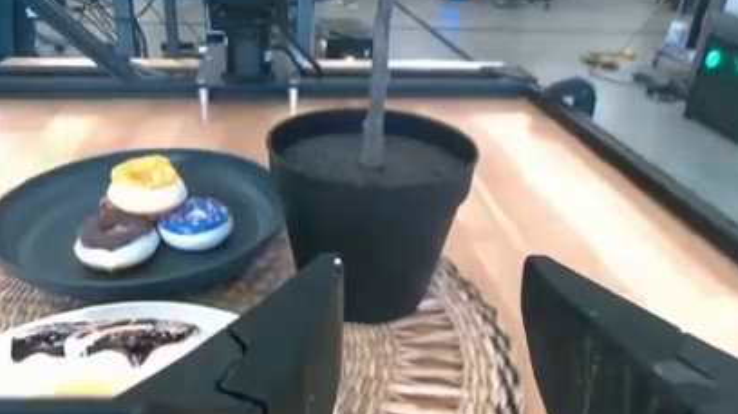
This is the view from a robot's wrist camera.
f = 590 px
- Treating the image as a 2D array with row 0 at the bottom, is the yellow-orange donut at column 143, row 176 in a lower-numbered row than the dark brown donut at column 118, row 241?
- no
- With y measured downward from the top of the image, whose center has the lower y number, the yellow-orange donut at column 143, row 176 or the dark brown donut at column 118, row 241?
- the yellow-orange donut
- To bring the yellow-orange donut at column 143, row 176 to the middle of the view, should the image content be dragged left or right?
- right
